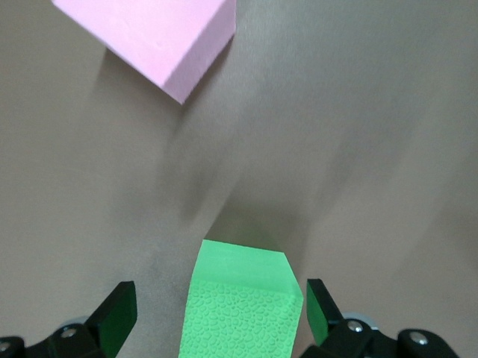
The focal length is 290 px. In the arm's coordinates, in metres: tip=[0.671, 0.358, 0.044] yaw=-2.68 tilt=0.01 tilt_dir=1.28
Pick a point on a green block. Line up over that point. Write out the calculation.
Green block: at (239, 306)
Spot straight below the gripper: (221, 285)
Gap right in the image: about 0.010 m
Gap up in the image: about -0.005 m
Image right, in the arm's axes = (cos(yaw), sin(yaw)) = (cos(-2.68), sin(-2.68)) = (-0.895, -0.445)
Image up, in the arm's axes = (-sin(yaw), cos(yaw)) = (0.445, -0.895)
Move = gap right * image right + gap up * image up = 0.010 * (-0.895, -0.445) + (-0.005) * (0.445, -0.895) = (-0.011, 0.000) m
New position = tip + move = (0.671, 0.358) + (-0.011, 0.000) = (0.660, 0.358) m
Length of the move = sqrt((-0.011)^2 + 0.000^2) = 0.011 m
Lined up before moving (within 0.02 m)? 0.011 < 0.02, so yes
